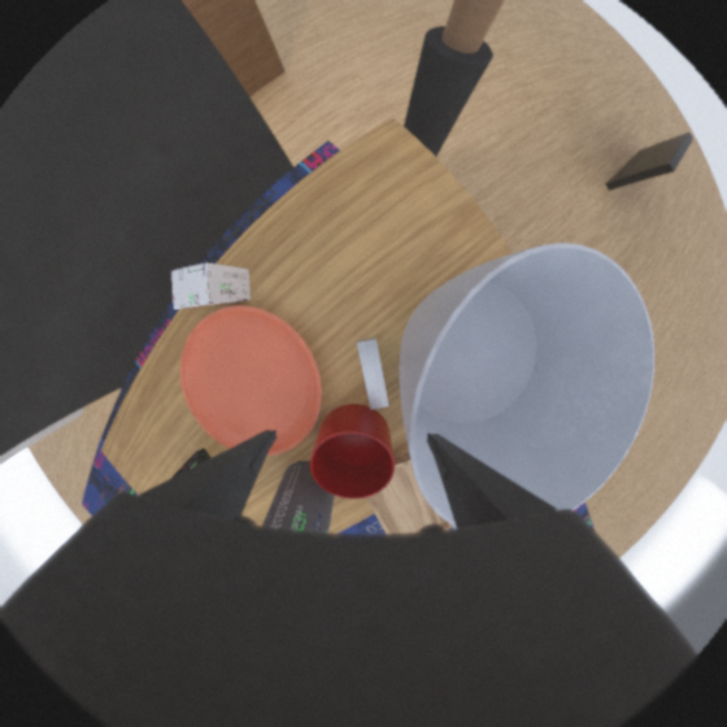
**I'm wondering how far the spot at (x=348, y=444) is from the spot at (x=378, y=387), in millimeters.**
79mm

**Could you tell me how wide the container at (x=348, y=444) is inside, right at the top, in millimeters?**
75mm

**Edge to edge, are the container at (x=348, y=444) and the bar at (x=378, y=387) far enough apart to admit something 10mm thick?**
no

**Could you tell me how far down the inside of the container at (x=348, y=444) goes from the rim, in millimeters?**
55mm

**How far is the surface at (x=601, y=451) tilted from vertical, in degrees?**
2 degrees

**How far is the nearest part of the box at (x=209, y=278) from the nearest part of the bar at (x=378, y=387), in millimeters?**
119mm

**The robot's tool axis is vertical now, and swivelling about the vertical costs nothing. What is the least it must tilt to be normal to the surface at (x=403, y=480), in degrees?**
0 degrees

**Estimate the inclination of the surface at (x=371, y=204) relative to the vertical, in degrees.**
90 degrees

